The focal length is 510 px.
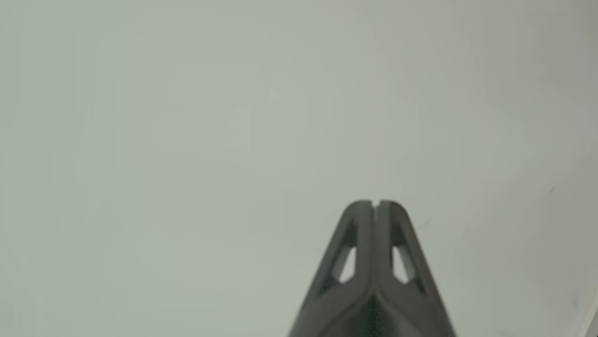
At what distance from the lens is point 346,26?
1.886 ft

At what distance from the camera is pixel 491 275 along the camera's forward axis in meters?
0.701

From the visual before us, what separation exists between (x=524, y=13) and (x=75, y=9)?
19.14 inches

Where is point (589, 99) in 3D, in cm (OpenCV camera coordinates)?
(35.3, -8.6, 58.5)

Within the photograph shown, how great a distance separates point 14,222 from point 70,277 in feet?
0.326

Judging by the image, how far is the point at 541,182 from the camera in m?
0.636

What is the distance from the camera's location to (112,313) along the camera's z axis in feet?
2.501

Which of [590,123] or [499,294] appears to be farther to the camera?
[499,294]

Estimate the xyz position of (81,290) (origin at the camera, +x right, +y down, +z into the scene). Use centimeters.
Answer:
(-29.4, 16.7, 74.7)

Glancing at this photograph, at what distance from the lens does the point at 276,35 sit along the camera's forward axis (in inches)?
23.04

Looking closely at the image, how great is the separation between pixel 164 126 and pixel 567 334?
659mm

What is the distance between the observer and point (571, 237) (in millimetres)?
668

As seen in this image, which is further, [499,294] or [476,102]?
[499,294]

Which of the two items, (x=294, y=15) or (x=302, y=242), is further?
(x=302, y=242)

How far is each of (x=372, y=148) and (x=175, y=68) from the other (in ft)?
0.797

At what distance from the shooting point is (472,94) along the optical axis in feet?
1.946

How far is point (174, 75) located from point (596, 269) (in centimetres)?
62.7

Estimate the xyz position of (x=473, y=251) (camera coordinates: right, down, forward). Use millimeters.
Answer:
(241, 115, 686)

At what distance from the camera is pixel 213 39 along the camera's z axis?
59.1cm

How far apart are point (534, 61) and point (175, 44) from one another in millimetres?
408

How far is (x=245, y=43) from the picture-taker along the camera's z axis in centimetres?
59.1
